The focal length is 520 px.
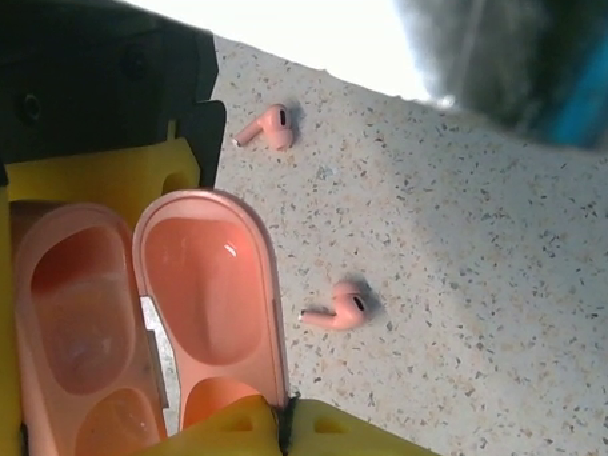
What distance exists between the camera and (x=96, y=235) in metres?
0.09

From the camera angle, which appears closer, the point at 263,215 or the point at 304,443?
the point at 304,443

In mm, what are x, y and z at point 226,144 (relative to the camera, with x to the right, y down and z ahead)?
(-42, -44, 278)

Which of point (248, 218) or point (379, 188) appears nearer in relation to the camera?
point (248, 218)

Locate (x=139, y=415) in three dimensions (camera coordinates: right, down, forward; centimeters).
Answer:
(-2.9, 3.4, 9.1)

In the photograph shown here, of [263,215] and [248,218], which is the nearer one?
[248,218]

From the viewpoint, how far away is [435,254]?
25.0 centimetres

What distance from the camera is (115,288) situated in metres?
0.09

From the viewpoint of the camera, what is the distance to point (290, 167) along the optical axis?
0.27m

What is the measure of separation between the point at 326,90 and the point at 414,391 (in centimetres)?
15.6

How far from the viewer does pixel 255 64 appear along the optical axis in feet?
0.93

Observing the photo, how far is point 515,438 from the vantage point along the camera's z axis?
22.9 centimetres

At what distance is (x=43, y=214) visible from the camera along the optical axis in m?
0.07

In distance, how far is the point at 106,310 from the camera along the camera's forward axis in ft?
0.29

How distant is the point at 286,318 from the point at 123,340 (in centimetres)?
16.9

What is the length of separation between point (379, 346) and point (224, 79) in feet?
0.53

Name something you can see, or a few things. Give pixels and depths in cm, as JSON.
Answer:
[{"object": "salmon-pink glossy plastic charging case", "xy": [83, 320], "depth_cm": 8.9}, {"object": "flipped-open rounded lid", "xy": [207, 296], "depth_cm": 8.5}]

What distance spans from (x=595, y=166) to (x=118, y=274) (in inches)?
9.15
